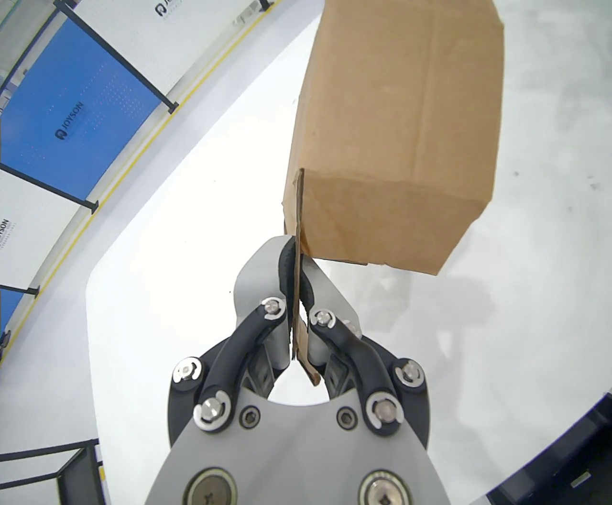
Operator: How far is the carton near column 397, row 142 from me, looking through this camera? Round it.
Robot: Depth: 9 cm.
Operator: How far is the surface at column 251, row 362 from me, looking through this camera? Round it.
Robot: Depth: 7 cm.
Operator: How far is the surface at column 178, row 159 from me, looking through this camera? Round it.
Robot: Depth: 185 cm.
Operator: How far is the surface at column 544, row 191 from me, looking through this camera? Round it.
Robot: Depth: 17 cm.
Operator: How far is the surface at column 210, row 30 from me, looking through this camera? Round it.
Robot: Depth: 198 cm.
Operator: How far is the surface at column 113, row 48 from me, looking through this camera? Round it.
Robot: Depth: 170 cm.
